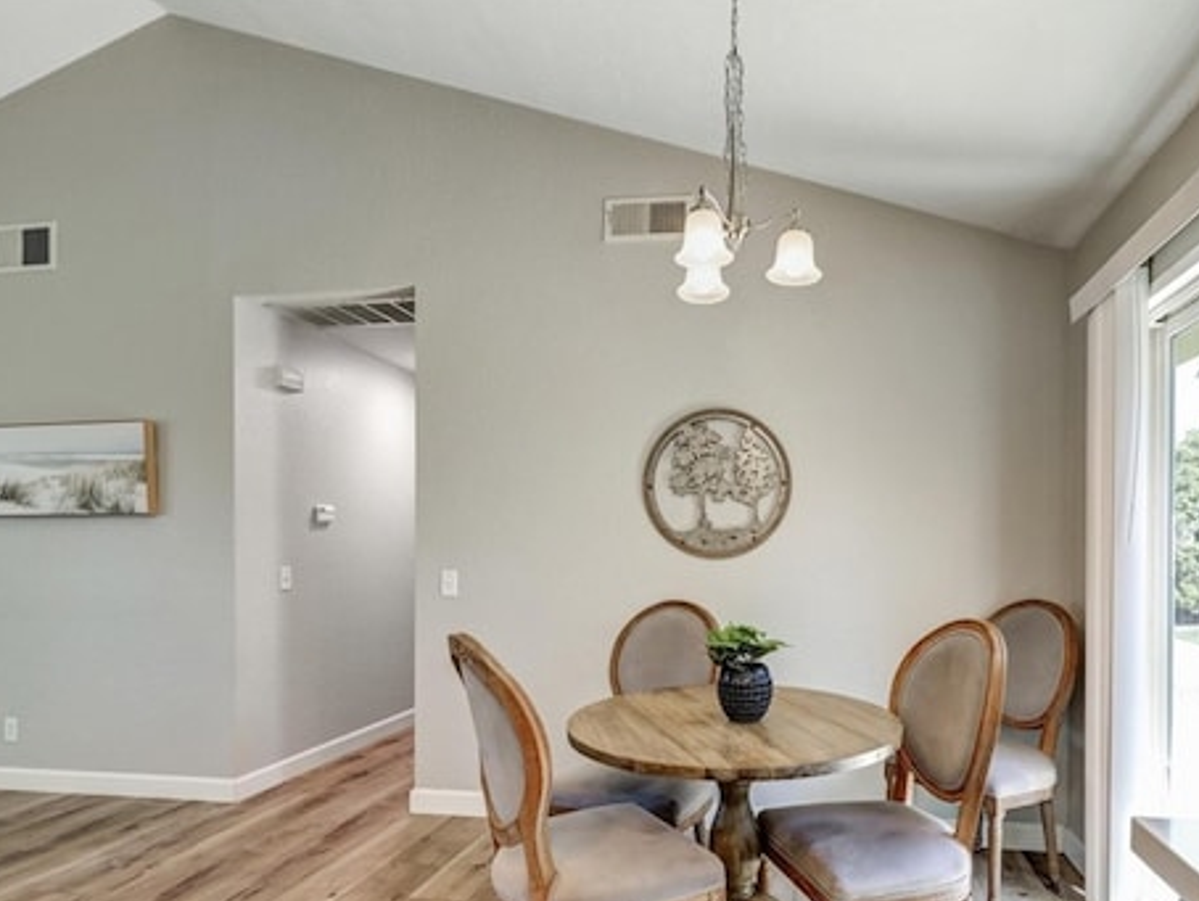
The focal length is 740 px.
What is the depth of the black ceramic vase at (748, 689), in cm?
215.6
